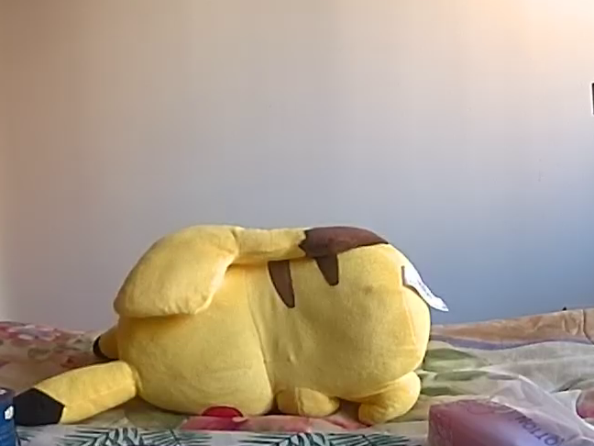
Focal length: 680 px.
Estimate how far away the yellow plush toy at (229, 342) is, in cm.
82.1
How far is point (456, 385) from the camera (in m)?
0.853
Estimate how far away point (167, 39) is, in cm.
174.0
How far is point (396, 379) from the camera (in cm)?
78.5
